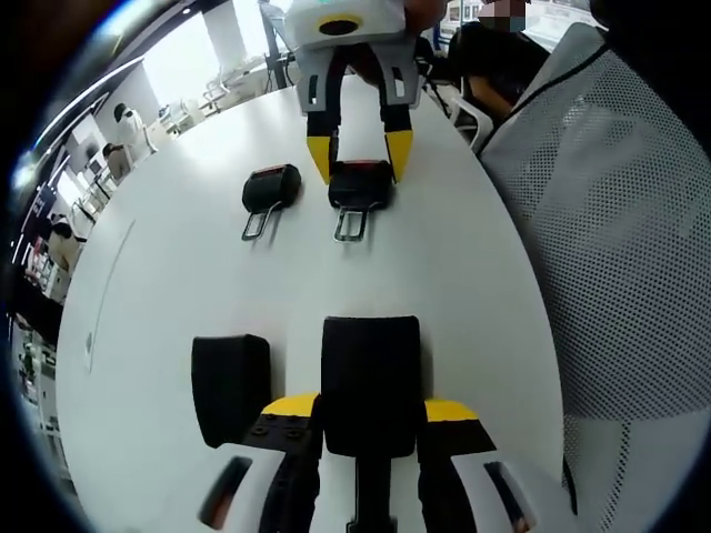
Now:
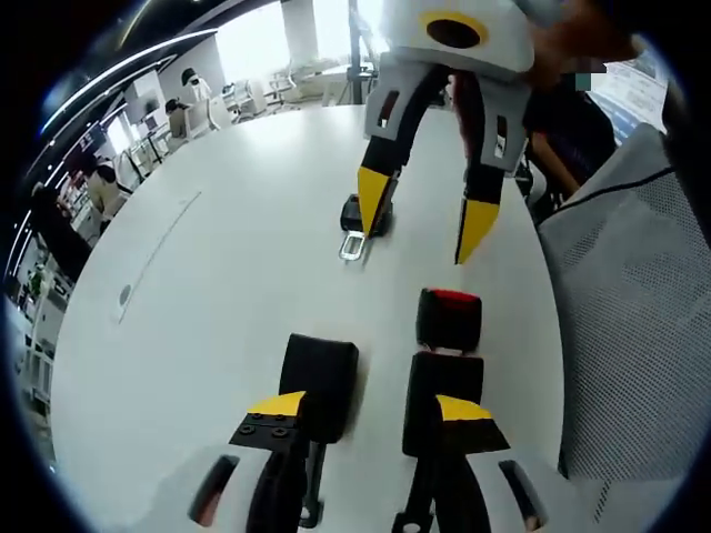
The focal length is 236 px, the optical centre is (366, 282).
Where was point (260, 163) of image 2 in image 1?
[180, 174]
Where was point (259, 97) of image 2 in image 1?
[195, 111]
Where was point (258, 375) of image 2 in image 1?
[187, 389]
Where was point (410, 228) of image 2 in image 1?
[318, 189]
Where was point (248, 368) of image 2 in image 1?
[178, 383]
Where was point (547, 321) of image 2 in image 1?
[510, 257]
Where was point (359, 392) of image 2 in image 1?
[277, 391]
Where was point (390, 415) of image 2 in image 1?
hidden
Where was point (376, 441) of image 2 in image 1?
hidden
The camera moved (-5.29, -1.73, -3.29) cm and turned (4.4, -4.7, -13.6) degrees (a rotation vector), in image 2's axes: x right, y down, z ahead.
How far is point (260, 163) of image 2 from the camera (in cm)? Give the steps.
Same point in image 1: (180, 174)
Lens distortion: too large to triangulate
Depth by eye ≈ 33.8 cm
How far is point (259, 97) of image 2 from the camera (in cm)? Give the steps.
Same point in image 1: (195, 111)
Lens distortion: too large to triangulate
Depth by eye ≈ 230.5 cm
